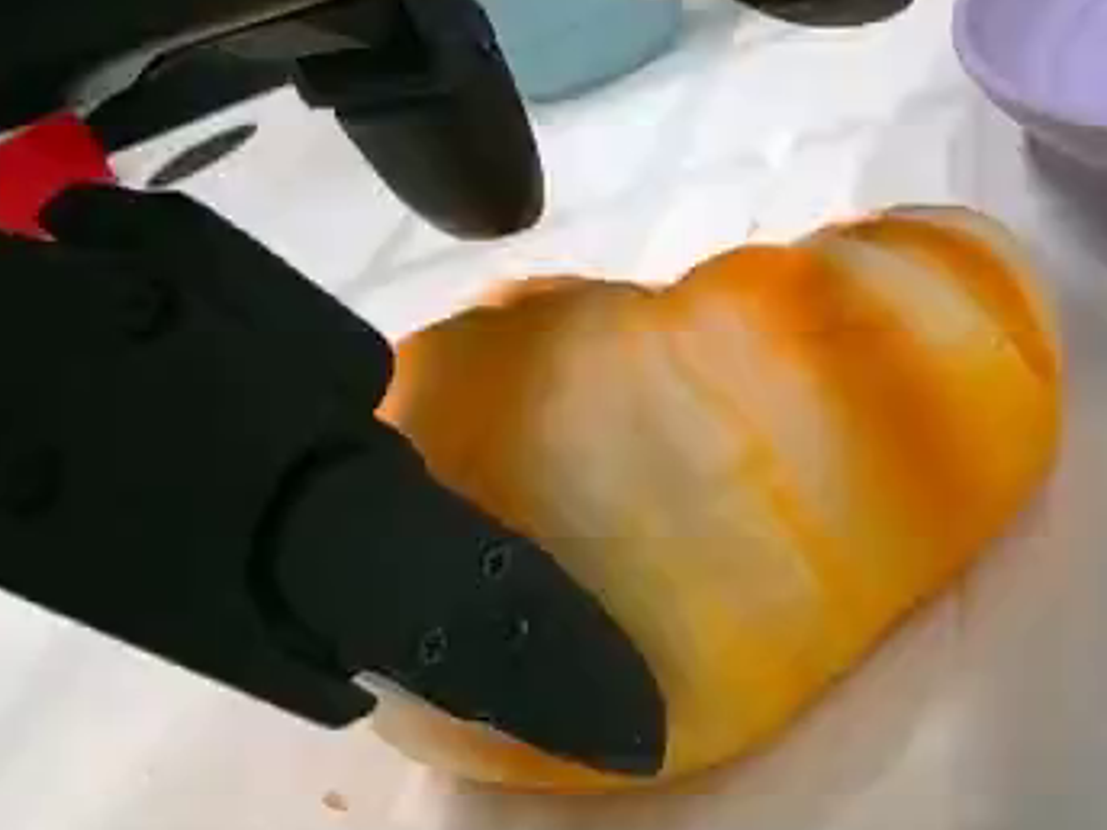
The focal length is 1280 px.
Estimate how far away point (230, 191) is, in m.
0.535
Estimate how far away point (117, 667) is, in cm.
22.9
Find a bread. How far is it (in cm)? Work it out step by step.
Pixel: (738, 471)
Endpoints: (670, 281), (759, 749)
Apparent size = sqrt((759 - 670)**2 + (749 - 281)**2) = 476 px
Real size ~ 5.4 cm
Depth = focal length * real size / apparent size = 1280 * 5.4 / 476 = 14.5 cm
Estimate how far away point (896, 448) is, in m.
0.144
